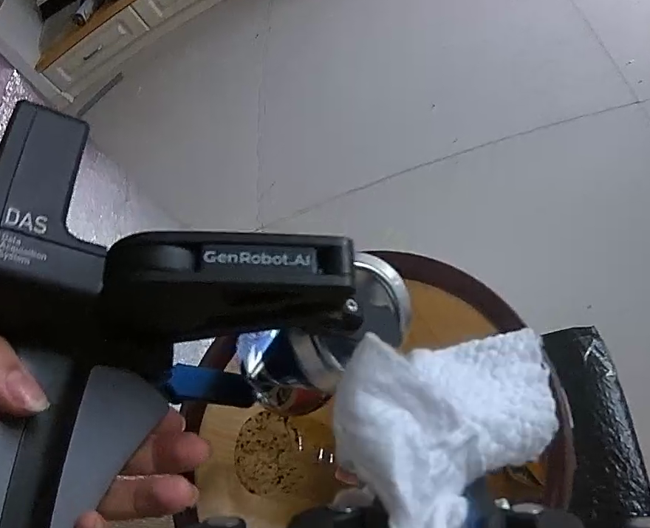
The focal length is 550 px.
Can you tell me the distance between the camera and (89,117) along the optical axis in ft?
6.22

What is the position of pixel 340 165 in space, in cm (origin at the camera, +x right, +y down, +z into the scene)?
(2.8, -20.3, 112.2)

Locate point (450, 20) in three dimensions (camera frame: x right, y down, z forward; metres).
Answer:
(0.275, -0.603, 1.229)

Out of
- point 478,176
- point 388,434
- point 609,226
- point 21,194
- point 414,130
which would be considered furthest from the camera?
point 414,130

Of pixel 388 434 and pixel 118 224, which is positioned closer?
pixel 388 434

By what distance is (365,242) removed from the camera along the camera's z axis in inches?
39.07

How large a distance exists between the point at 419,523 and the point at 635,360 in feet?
2.34

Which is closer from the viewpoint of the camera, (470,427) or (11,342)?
(470,427)

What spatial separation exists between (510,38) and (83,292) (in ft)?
3.85

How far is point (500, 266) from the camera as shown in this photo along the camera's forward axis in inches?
33.34

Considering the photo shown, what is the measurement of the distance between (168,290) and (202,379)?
3.78 inches

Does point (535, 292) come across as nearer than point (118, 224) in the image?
No

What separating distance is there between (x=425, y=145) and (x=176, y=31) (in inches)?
52.73

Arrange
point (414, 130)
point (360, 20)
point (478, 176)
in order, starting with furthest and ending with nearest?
point (360, 20) → point (414, 130) → point (478, 176)

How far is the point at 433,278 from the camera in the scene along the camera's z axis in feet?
1.05

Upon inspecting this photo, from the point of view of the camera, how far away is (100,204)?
50.6 cm

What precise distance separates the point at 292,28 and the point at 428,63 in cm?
53.0

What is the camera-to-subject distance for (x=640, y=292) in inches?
28.31

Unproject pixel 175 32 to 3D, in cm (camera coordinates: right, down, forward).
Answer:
(-59.6, -88.4, 191.8)

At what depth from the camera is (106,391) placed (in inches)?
7.26

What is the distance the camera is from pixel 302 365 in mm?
219

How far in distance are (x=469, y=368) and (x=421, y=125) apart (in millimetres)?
1012

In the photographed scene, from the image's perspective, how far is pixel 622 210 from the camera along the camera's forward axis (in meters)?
0.80
